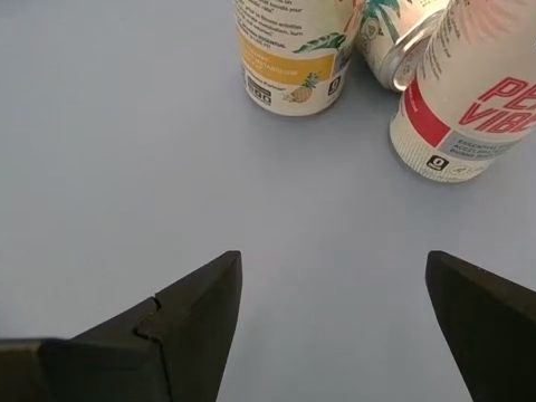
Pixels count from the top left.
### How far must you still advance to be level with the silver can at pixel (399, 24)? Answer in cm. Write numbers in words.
nine centimetres

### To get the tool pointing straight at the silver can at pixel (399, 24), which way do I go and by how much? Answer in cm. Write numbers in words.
right: four centimetres and up: eight centimetres

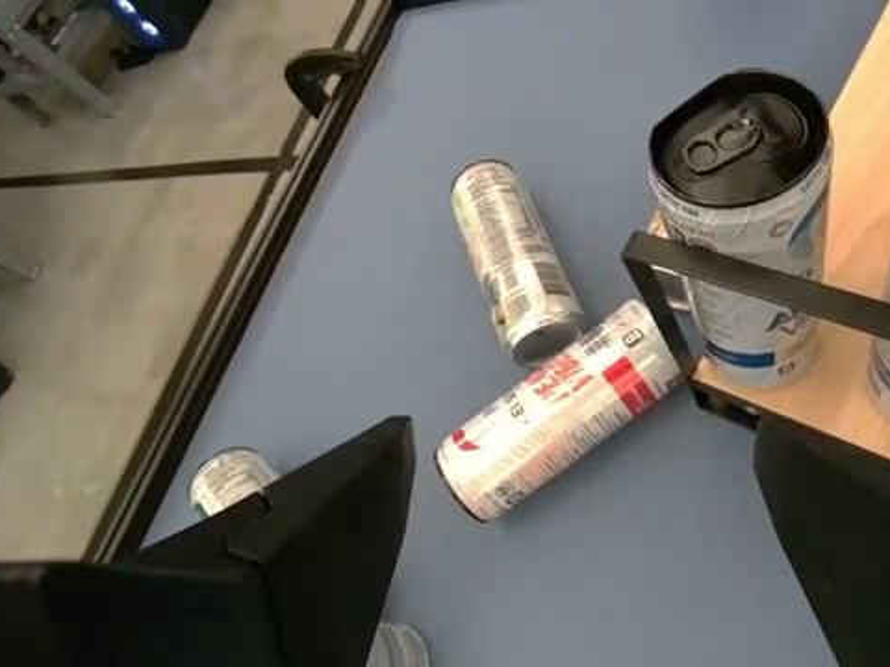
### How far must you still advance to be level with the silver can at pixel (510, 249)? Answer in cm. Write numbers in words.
thirty centimetres

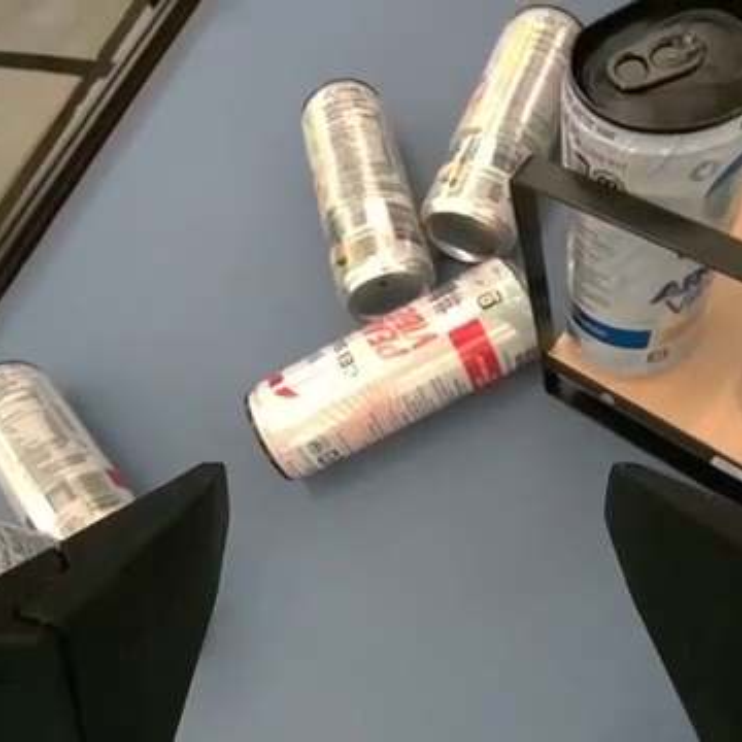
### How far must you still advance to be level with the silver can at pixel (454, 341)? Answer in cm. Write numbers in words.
twenty-two centimetres

